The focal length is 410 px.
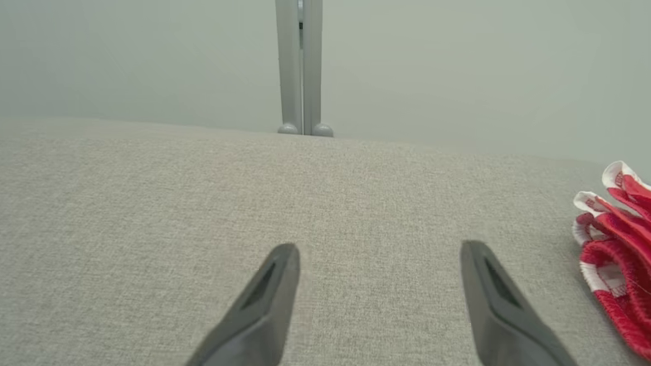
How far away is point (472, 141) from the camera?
0.75 metres

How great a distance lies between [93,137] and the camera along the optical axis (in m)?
0.41

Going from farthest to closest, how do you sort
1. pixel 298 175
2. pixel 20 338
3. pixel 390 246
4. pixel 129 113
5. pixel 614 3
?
pixel 129 113 > pixel 614 3 > pixel 298 175 > pixel 390 246 > pixel 20 338

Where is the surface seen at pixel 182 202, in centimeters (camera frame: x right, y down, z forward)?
(-10.1, 1.5, 30.3)

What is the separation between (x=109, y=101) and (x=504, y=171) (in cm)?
67.1

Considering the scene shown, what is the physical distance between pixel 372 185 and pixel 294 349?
170mm

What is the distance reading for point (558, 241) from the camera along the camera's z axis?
281mm

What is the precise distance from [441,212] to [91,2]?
0.65 m

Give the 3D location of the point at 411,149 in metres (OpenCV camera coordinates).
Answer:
(0.087, -0.033, 0.410)

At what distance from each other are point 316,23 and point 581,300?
0.58 meters

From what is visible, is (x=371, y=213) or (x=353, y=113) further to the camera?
(x=353, y=113)

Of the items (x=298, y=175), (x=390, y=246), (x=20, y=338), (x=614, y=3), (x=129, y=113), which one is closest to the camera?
(x=20, y=338)

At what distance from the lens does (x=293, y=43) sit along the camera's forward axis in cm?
69.4

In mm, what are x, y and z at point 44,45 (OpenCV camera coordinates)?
(-448, -219, 708)

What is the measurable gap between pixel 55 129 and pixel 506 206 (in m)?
0.42

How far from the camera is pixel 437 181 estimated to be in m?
0.35

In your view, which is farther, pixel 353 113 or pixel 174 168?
pixel 353 113

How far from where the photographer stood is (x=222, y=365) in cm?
7.3

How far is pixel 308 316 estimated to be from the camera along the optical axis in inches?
8.44

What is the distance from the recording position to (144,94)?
746 mm

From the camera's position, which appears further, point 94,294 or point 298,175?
point 298,175

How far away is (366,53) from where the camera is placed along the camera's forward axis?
693 millimetres

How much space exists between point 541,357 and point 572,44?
0.74 meters
